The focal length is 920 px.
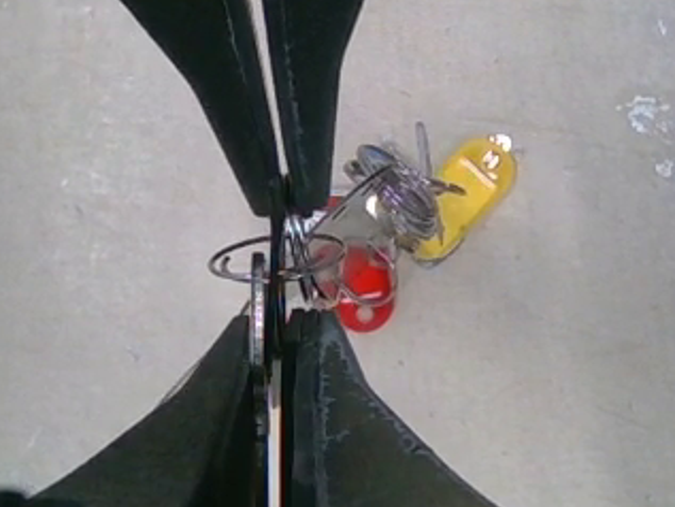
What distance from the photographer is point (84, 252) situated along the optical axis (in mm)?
336

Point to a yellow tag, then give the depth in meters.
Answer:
(469, 190), 0.317 meters

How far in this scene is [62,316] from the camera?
336 millimetres

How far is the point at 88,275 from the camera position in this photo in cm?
33.5

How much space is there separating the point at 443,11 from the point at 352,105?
0.047 meters

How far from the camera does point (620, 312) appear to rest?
313 millimetres

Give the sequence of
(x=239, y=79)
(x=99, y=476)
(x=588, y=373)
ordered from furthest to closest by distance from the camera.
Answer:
(x=588, y=373)
(x=239, y=79)
(x=99, y=476)

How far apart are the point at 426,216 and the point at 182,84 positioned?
103 mm

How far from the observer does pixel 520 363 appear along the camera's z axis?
0.316 meters

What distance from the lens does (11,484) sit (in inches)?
13.22

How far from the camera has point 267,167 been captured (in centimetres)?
12.5

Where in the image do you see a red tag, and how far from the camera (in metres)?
[365, 292], 0.321 metres

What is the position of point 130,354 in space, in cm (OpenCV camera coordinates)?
(-7.4, 3.6, 33.2)

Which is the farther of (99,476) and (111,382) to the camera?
(111,382)

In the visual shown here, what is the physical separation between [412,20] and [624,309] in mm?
125

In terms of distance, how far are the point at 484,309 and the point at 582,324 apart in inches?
1.31

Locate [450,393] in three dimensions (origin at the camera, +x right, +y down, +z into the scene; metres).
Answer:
(0.039, 0.047, 0.318)

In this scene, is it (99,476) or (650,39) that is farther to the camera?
(650,39)

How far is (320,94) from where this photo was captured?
0.113m
